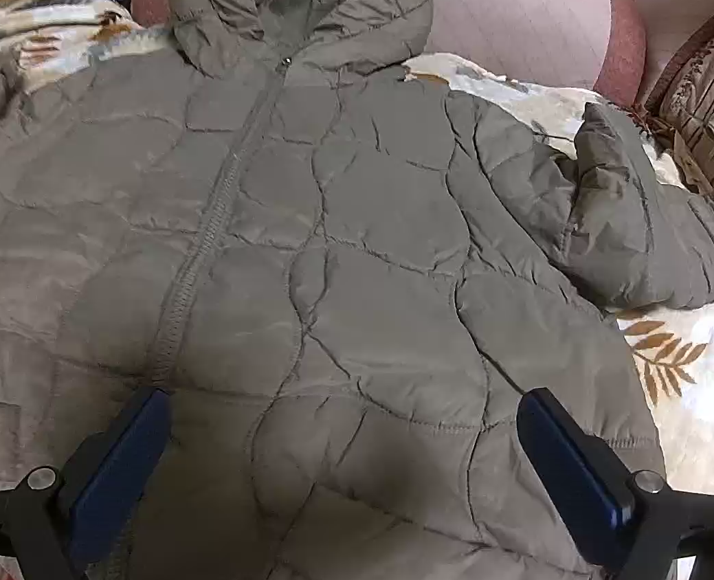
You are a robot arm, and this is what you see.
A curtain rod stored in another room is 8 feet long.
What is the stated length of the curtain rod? The curtain rod is stated to be 8 feet long.
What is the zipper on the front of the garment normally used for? Fastening the garment closed.
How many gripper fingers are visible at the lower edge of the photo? Two.
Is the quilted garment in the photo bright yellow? No, it is grey.
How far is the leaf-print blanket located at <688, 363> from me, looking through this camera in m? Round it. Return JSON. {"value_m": 0.26}
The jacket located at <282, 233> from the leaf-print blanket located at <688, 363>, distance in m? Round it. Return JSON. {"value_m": 0.33}
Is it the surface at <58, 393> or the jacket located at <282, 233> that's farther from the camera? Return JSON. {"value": "jacket located at <282, 233>"}
